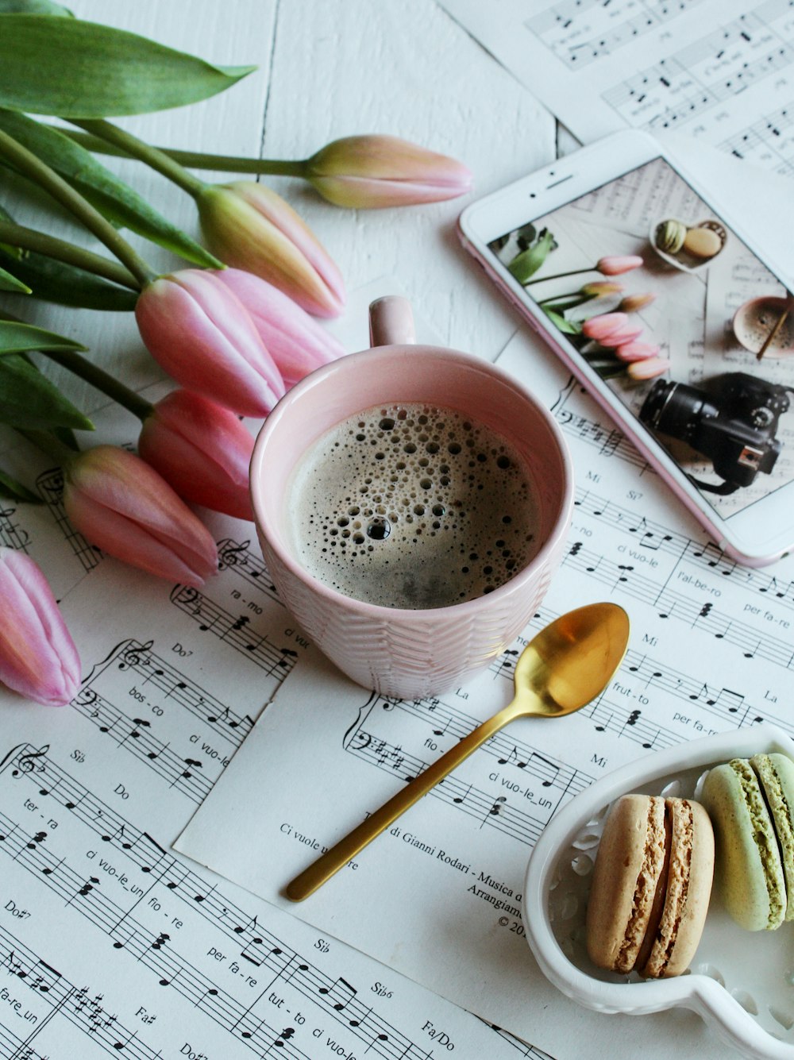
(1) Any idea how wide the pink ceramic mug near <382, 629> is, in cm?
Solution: 8.8 cm, roughly.
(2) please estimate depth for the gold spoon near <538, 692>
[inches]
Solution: Roughly 18.0 in from the viewpoint.
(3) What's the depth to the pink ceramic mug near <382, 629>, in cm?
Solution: Its depth is about 40.2 cm.
